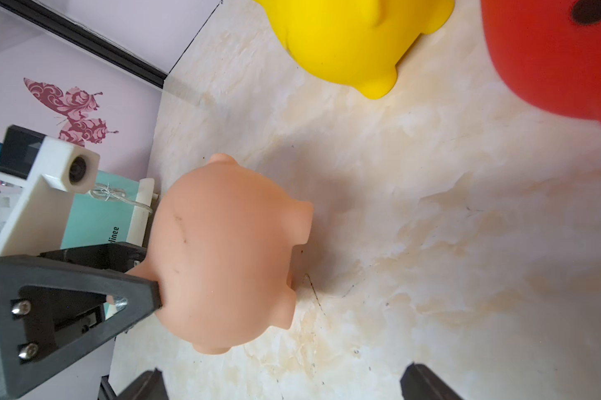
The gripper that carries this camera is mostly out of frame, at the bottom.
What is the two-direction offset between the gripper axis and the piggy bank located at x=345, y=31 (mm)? right 32 mm, up 109 mm
